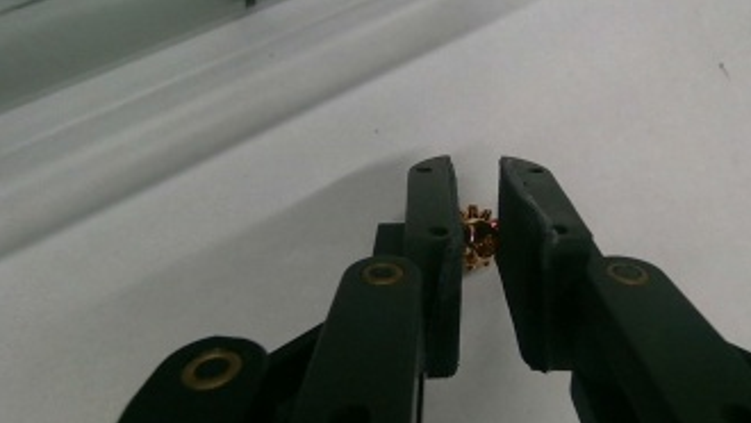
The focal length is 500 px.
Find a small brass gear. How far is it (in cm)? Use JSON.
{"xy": [479, 226], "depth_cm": 10.0}
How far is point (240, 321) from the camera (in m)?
0.10
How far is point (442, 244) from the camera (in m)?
0.08
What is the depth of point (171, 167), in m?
0.10
